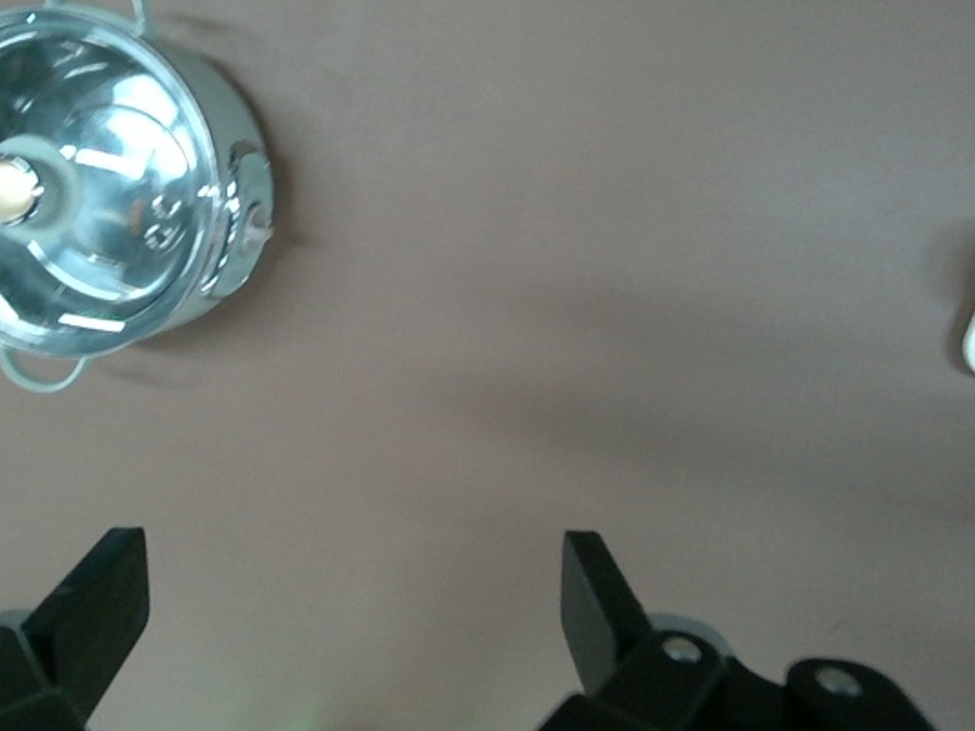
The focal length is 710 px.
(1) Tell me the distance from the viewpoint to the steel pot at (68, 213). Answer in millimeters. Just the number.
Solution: 455
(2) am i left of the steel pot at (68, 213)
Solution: nope
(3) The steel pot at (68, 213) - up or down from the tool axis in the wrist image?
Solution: up
